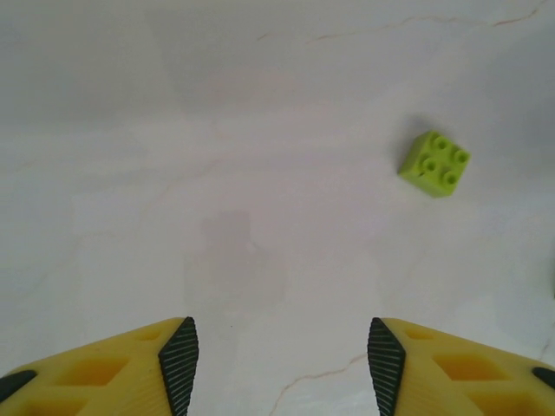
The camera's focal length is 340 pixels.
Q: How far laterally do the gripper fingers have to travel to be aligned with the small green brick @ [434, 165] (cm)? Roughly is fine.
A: 10 centimetres to the right
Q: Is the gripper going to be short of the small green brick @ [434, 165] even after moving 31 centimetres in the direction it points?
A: no
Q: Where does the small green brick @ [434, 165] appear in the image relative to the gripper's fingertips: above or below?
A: above
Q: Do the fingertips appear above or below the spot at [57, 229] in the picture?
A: below
